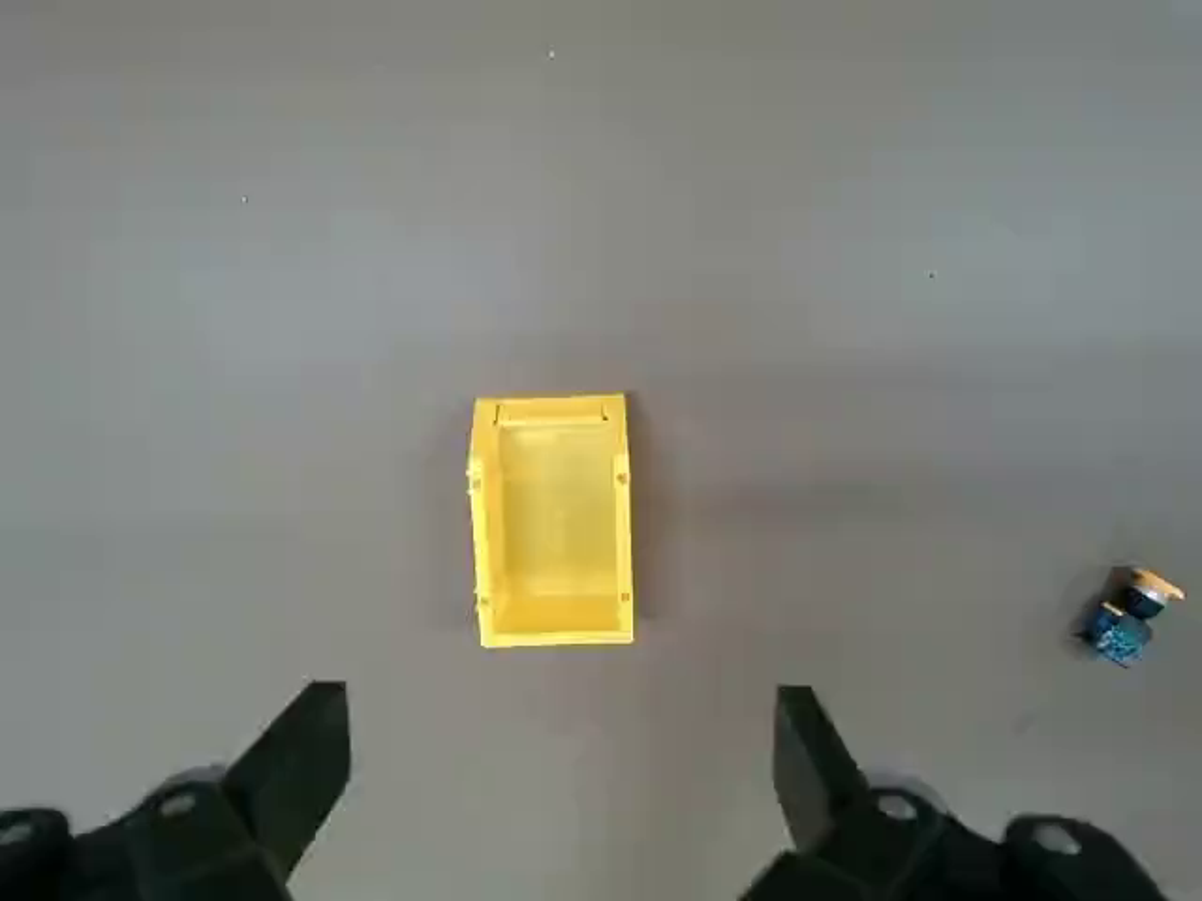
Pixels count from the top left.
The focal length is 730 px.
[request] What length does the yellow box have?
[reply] 186 mm
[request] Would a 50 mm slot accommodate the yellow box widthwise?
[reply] no
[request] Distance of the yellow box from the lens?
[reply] 588 mm
